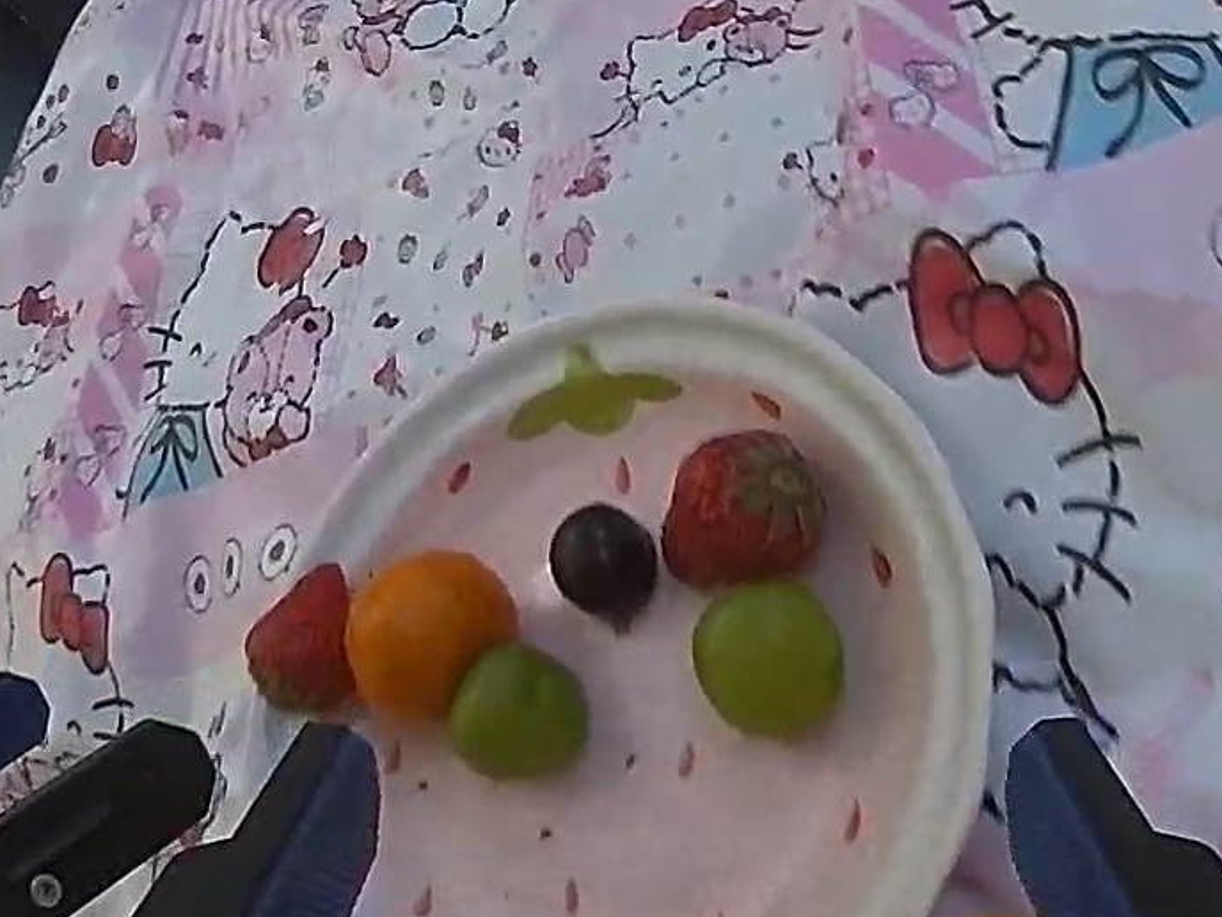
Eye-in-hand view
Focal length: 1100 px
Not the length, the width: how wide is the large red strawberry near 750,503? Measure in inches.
Looks like 1.3 in.
